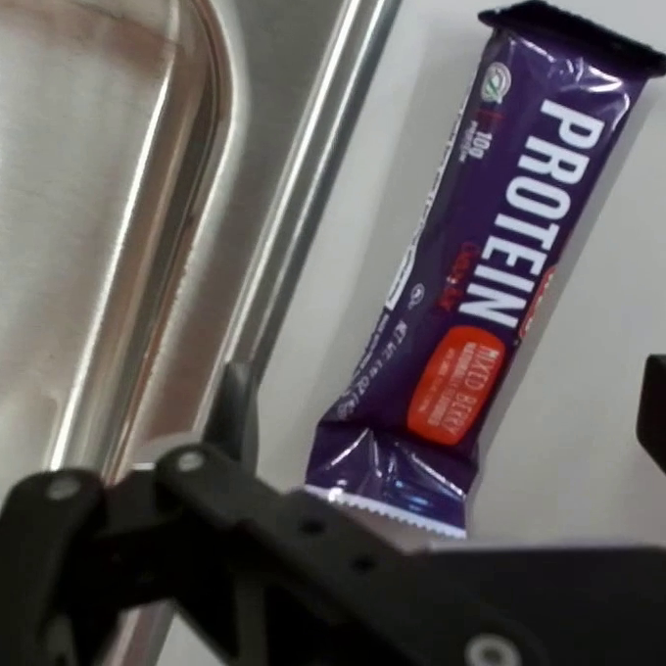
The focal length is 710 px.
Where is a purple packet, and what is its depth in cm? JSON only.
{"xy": [566, 71], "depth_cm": 17.2}
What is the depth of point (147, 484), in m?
0.115
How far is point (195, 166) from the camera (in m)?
0.278
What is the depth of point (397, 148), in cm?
19.6
